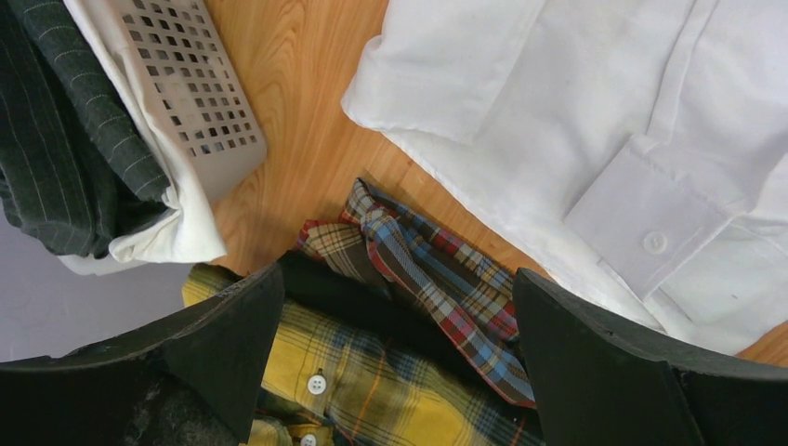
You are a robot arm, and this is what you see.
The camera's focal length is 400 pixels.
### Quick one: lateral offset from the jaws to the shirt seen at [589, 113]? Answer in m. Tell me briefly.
It's 0.101 m to the right.

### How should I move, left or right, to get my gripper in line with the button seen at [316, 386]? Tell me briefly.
Easy: left.

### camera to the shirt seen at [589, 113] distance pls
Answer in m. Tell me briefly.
About 0.213 m from the camera.

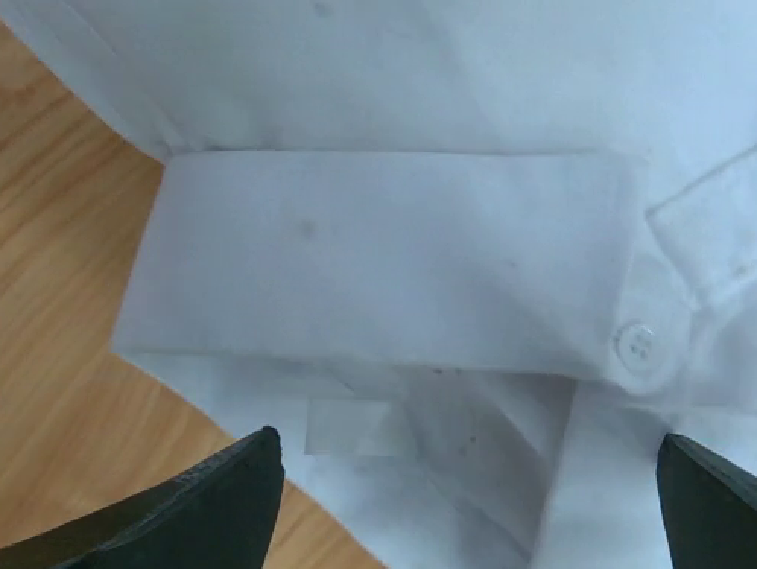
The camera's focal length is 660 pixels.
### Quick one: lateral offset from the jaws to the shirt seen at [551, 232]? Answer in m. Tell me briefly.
It's 0.016 m to the right.

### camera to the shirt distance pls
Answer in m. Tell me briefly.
About 0.131 m from the camera.

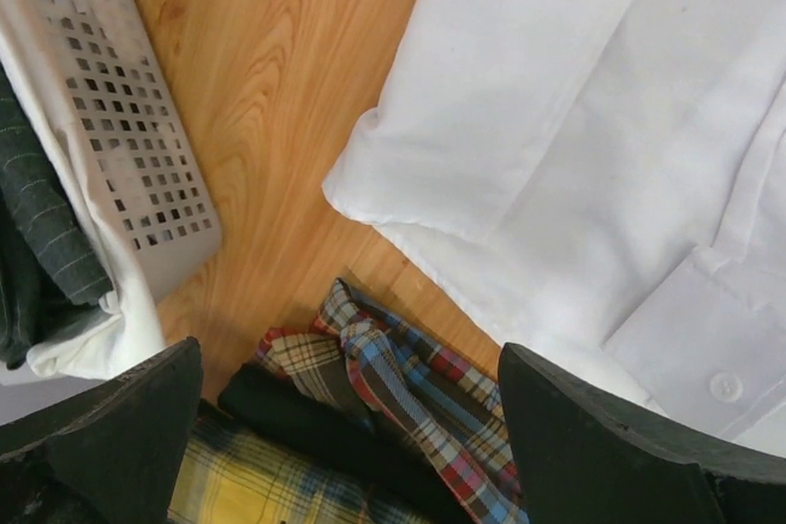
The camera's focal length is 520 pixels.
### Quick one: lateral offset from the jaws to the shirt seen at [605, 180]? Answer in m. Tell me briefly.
It's 0.108 m to the right.

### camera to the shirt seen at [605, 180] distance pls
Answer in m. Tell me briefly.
About 0.221 m from the camera.

